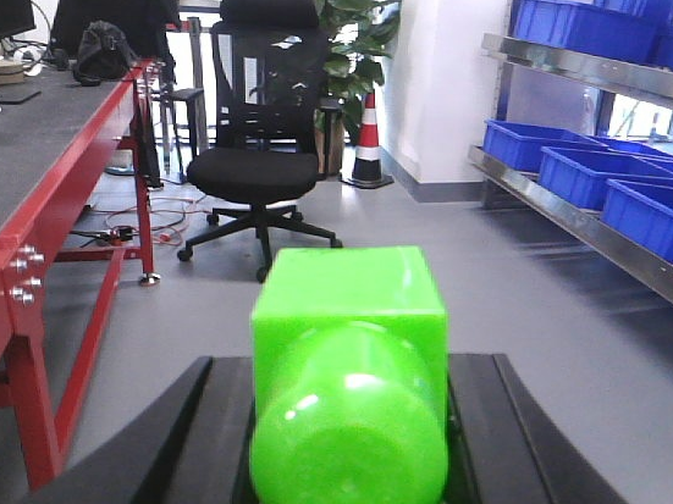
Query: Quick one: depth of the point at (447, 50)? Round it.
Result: about 10 ft
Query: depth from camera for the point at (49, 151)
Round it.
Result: about 4 ft
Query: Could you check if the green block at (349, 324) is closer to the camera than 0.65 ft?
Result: yes
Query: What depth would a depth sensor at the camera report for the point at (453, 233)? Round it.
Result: about 10 ft
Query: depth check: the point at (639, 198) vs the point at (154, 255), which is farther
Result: the point at (154, 255)
